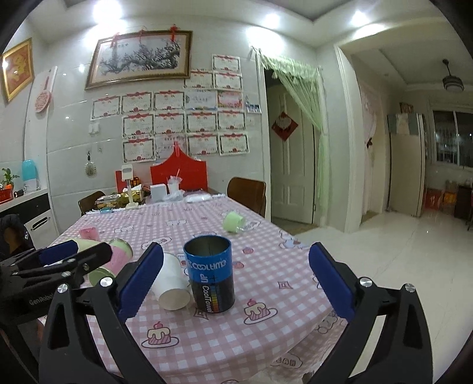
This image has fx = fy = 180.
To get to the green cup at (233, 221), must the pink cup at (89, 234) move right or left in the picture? Right.
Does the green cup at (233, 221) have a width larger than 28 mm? Yes.
